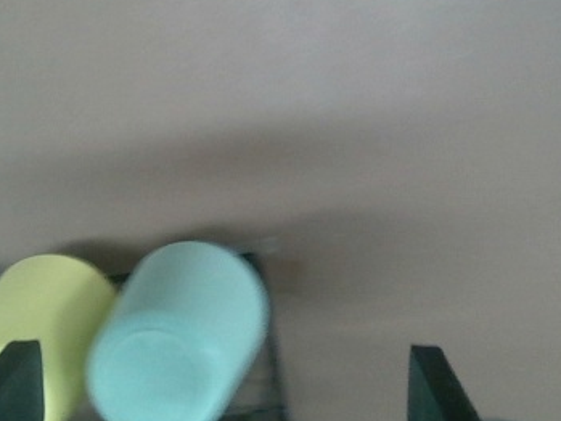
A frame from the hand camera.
In the direction the gripper is pointing, how far off is the sage-green tumbler near (177, 344), in m?
Answer:
0.093
How much do the fingers need to go left or right to get in line with the sage-green tumbler near (177, 344), in m? Use signs: + is right.
Answer:
-0.028
